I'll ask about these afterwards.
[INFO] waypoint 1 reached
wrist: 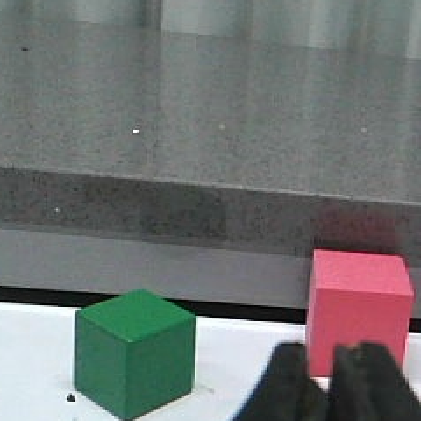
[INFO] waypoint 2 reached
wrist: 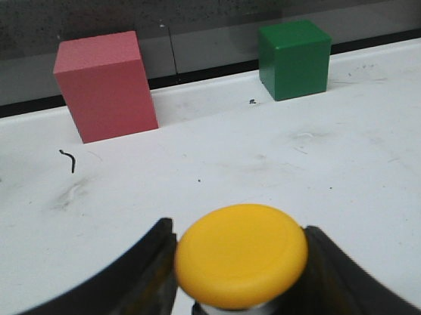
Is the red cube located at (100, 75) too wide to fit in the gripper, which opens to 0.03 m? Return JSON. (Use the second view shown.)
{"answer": true}
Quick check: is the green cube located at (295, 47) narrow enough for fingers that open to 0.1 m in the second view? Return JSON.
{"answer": true}
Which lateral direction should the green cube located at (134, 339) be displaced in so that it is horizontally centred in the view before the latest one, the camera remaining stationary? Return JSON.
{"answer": "right"}
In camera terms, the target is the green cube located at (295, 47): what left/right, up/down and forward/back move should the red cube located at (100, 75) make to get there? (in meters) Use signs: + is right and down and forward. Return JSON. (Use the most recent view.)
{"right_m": 0.142, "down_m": -0.031, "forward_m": 0.035}
